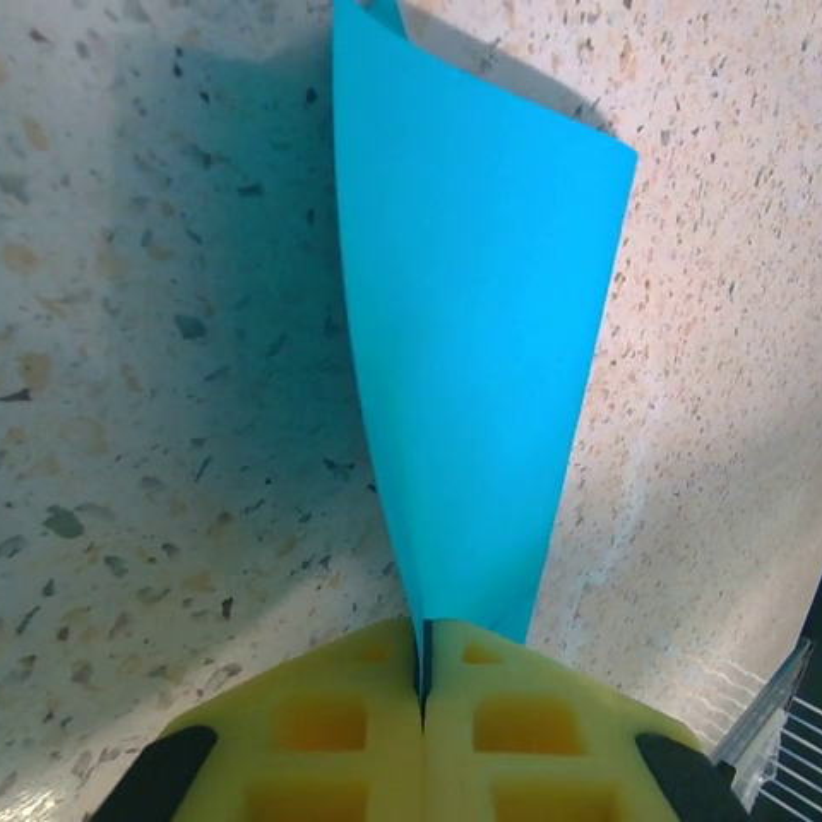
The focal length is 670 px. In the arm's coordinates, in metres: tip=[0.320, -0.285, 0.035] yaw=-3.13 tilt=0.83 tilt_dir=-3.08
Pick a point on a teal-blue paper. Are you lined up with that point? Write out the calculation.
Teal-blue paper: at (482, 201)
Going straight down, the gripper lands at: (316, 578)
Gap right in the picture ≈ 0.036 m
Gap up in the picture ≈ 0.056 m
Picture right, in the arm's axes = (cos(yaw), sin(yaw)) = (cos(-3.13), sin(-3.13)) = (-1.000, -0.012)
Picture up, in the arm's axes = (-sin(yaw), cos(yaw)) = (0.012, -1.000)
Move = gap right * picture right + gap up * picture up = 0.036 * (-1.000, -0.012) + 0.056 * (0.012, -1.000) = (-0.035, -0.056) m
Goal = tip + move = (0.320, -0.285) + (-0.035, -0.056) = (0.285, -0.341) m
Length of the move = sqrt((-0.035)^2 + (-0.056)^2) = 0.066 m
Lined up (within 0.02 m)? 0.066 >= 0.02, so no
